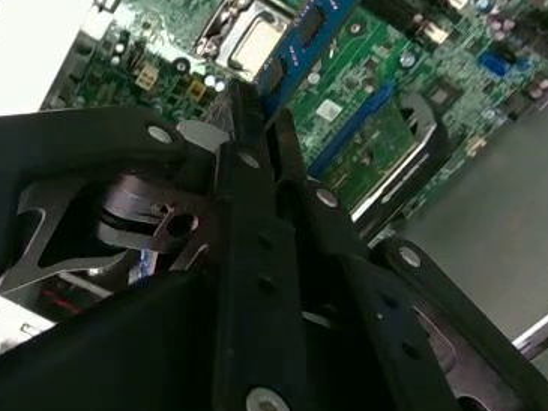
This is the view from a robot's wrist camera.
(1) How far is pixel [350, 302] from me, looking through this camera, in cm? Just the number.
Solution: 9.7
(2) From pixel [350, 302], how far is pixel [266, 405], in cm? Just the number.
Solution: 3.2
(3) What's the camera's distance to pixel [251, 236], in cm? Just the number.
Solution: 9.7
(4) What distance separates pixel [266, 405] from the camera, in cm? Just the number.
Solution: 6.9
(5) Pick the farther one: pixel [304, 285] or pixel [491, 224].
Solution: pixel [491, 224]
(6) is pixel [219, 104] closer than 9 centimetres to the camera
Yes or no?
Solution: No
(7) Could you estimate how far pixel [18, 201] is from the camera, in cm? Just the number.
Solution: 8.2
